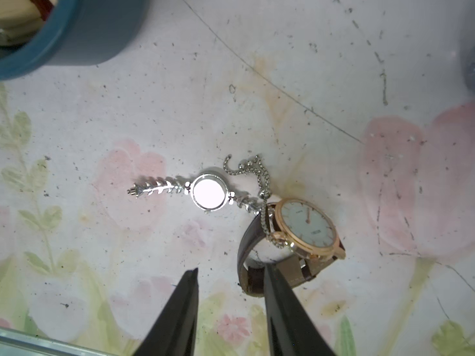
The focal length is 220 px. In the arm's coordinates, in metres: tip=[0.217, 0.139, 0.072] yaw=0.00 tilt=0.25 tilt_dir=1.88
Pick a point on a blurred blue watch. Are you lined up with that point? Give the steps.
Blurred blue watch: pixel (210, 192)
Going straight down, the gripper lands at: (237, 212)
Error right in the image ~ -0.018 m
Error up in the image ~ 0.016 m
Image right, in the arm's axes = (cos(yaw), sin(yaw)) = (cos(0.00), sin(0.00)) = (1.000, 0.000)
Image up, in the arm's axes = (-sin(yaw), cos(yaw)) = (0.000, 1.000)
Move = error right * image right + error up * image up = -0.018 * (1.000, 0.000) + 0.016 * (0.000, 1.000) = (-0.018, 0.016) m
Target = tip + move = (0.217, 0.139) + (-0.018, 0.016) = (0.199, 0.155) m
Length of the move = sqrt((-0.018)**2 + 0.016**2) = 0.024 m
Lined up (within 0.02 m)? 0.024 >= 0.02, so no
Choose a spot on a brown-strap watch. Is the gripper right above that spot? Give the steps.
Brown-strap watch: pixel (306, 228)
Going straight down, the gripper lands at: (237, 212)
Error right in the image ~ 0.041 m
Error up in the image ~ 0.005 m (measured in the arm's xy plane; from this camera angle, the point appears below the landing spot)
Image right, in the arm's axes = (cos(yaw), sin(yaw)) = (cos(0.00), sin(0.00)) = (1.000, 0.000)
Image up, in the arm's axes = (-sin(yaw), cos(yaw)) = (0.000, 1.000)
Move = error right * image right + error up * image up = 0.041 * (1.000, 0.000) + 0.005 * (0.000, 1.000) = (0.041, 0.005) m
Target = tip + move = (0.217, 0.139) + (0.041, 0.005) = (0.258, 0.144) m
Length of the move = sqrt(0.041**2 + 0.005**2) = 0.041 m
Lined up (within 0.02 m)? 0.041 >= 0.02, so no
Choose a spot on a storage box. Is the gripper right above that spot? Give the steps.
Storage box: pixel (95, 25)
Going straight down, the gripper lands at: (237, 212)
Error right in the image ~ -0.057 m
Error up in the image ~ 0.100 m
Image right, in the arm's axes = (cos(yaw), sin(yaw)) = (cos(0.00), sin(0.00)) = (1.000, 0.000)
Image up, in the arm's axes = (-sin(yaw), cos(yaw)) = (0.000, 1.000)
Move = error right * image right + error up * image up = -0.057 * (1.000, 0.000) + 0.100 * (0.000, 1.000) = (-0.057, 0.100) m
Target = tip + move = (0.217, 0.139) + (-0.057, 0.100) = (0.160, 0.239) m
Length of the move = sqrt((-0.057)**2 + 0.100**2) = 0.115 m
Lined up (within 0.02 m)? 0.115 >= 0.02, so no
